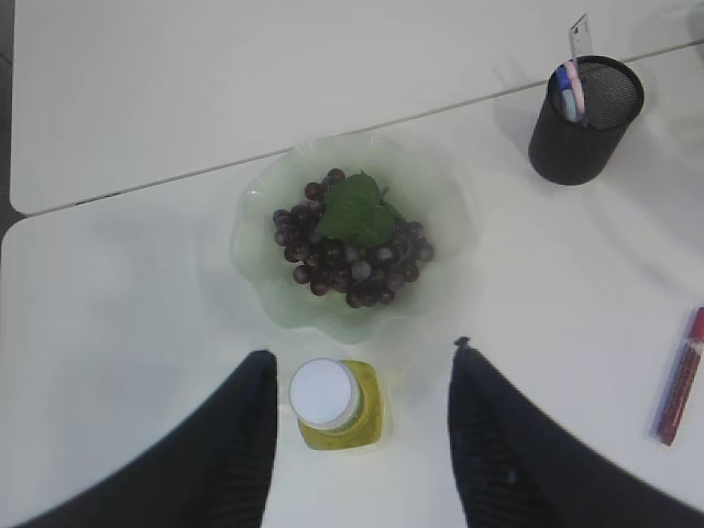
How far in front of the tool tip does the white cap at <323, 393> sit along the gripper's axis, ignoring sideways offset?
16.6 centimeters.
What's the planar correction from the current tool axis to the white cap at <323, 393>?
Left: 2.0 centimeters / down: 12.3 centimeters.
